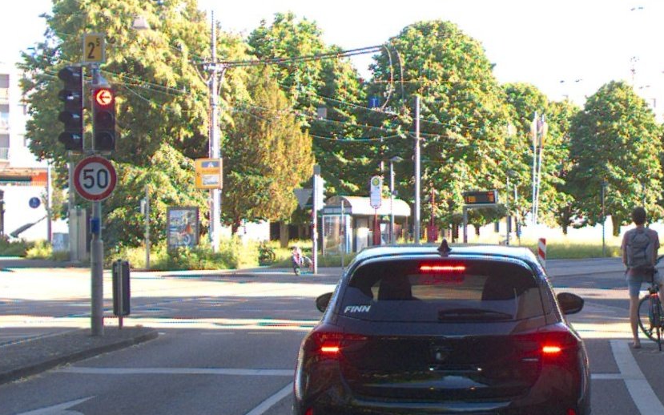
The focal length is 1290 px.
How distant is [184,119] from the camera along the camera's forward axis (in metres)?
60.7

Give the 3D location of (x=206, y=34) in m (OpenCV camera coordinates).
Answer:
(-5.86, -7.78, 62.40)

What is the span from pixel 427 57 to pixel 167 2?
63.0 ft

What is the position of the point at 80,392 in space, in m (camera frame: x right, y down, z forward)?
(-2.40, 1.69, 12.79)

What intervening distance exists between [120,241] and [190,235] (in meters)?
6.02

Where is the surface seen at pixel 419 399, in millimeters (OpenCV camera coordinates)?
(466, 982, 6914)

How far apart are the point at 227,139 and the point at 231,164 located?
5.74 meters

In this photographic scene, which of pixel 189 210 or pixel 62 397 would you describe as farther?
pixel 189 210

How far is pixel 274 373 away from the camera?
14.2 metres

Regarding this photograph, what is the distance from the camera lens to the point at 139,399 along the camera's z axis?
12.1 m

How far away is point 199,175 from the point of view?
56864mm

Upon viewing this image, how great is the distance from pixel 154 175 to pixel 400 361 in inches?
2143

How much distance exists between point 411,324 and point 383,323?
0.15 meters

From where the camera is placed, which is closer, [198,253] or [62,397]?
[62,397]

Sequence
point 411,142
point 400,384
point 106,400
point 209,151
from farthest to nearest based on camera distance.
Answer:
point 411,142 → point 209,151 → point 106,400 → point 400,384

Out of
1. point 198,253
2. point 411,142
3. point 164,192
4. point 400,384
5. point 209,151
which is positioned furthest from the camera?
point 411,142

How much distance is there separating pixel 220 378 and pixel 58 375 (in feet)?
5.69

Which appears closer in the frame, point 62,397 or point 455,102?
point 62,397

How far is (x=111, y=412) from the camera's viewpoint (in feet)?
37.0

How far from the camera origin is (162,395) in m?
12.4

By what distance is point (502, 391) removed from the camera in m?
6.81

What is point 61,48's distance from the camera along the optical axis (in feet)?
195

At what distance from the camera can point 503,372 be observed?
6886mm
